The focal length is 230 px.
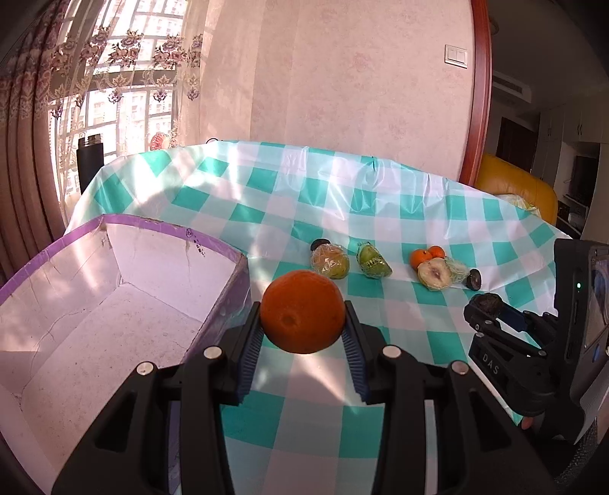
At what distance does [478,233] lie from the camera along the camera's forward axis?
419 millimetres

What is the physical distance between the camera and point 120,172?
25.8cm

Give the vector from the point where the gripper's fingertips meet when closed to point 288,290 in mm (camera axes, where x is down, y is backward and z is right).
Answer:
(-17, 27, -7)

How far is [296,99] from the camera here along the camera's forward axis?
0.908 meters

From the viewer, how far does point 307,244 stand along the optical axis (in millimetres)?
425

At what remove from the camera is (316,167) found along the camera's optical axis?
47.8 cm

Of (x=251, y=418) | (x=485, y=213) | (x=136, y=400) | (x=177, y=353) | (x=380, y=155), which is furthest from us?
(x=380, y=155)

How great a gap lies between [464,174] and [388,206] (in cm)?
48.0

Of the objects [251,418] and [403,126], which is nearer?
[251,418]

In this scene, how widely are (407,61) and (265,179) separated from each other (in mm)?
745

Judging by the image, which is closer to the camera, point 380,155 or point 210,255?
point 210,255

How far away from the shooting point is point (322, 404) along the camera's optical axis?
0.189m

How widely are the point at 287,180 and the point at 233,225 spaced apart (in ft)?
0.573

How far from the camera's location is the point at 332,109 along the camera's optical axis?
2.795 ft

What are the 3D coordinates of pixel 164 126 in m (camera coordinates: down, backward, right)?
(-0.706, -1.030, -0.795)

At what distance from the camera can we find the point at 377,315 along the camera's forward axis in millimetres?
302

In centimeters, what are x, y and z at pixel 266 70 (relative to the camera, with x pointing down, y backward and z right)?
(-72.6, -73.9, -15.1)

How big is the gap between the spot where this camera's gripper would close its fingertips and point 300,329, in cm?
3.1

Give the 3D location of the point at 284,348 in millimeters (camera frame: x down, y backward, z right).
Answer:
(47, -105, -9)

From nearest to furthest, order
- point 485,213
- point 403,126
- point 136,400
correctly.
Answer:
point 136,400 < point 485,213 < point 403,126

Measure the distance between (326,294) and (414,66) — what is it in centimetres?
95.5

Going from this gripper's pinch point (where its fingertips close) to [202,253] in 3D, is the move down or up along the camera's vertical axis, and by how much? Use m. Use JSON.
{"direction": "up", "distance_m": 0.032}

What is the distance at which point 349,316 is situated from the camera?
10.5 centimetres

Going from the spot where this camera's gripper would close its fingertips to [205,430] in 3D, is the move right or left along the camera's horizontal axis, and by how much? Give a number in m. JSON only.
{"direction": "left", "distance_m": 0.025}

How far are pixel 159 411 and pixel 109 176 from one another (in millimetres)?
345

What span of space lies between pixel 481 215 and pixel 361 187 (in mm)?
299

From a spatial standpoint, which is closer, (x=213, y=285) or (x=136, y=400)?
(x=136, y=400)
